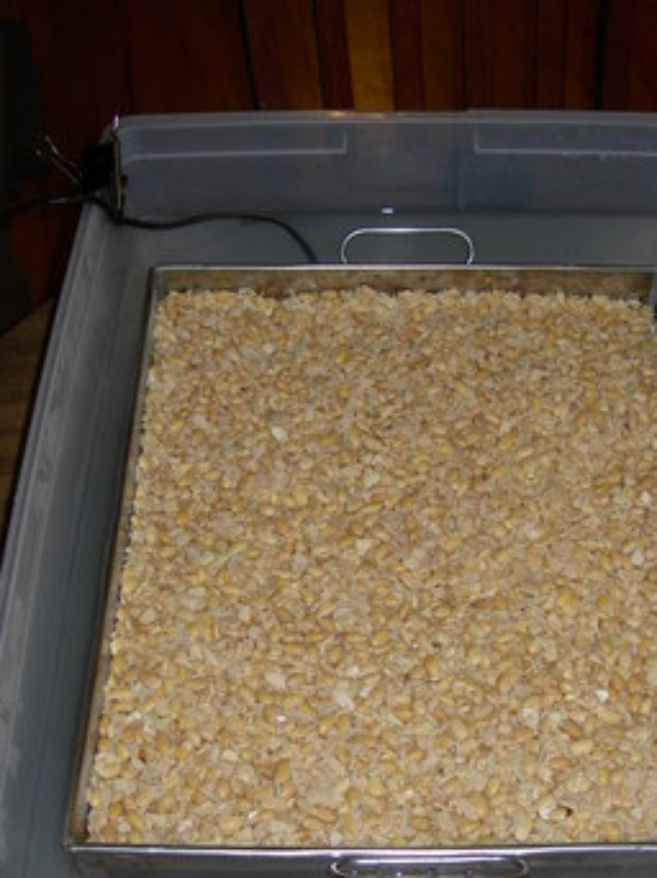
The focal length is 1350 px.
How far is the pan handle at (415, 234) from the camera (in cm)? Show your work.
Opposite edges: (339, 246), (475, 248)
Real size ≈ 9.4 cm
Apparent size = √((475 - 339)² + (248 - 246)²) = 136 px
Depth = focal length × real size / apparent size = 1350 × 9.4 / 136 = 93.3 cm
